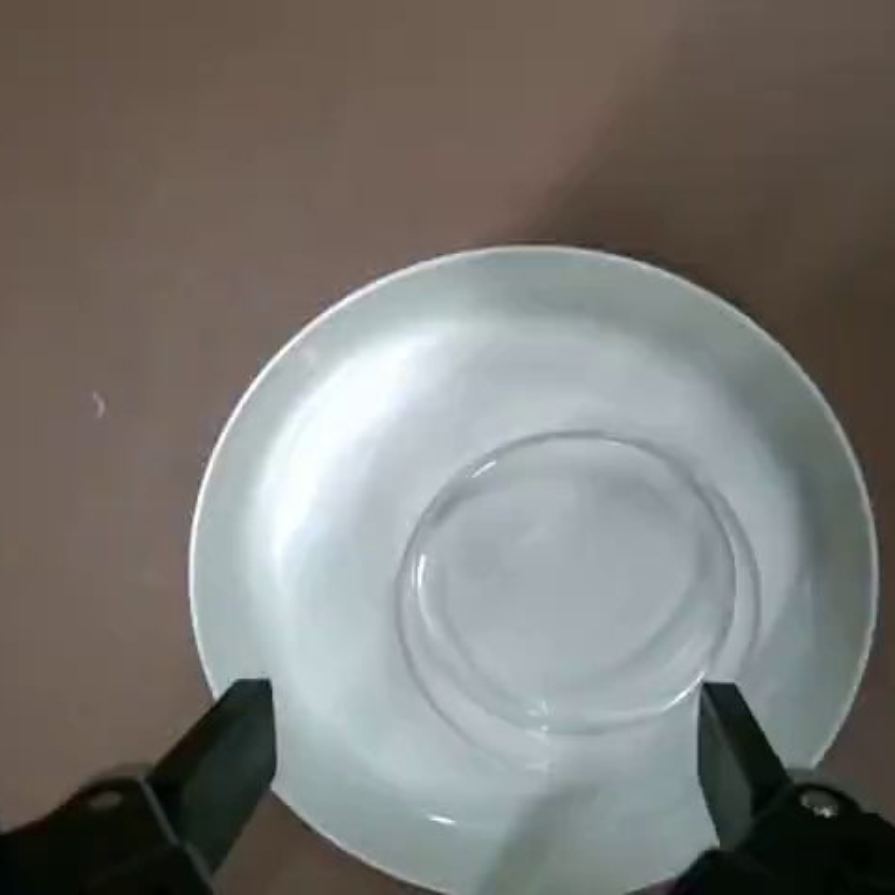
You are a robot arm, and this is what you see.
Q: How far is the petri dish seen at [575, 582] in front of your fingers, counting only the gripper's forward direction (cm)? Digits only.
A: 5.3
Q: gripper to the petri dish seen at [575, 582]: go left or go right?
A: right
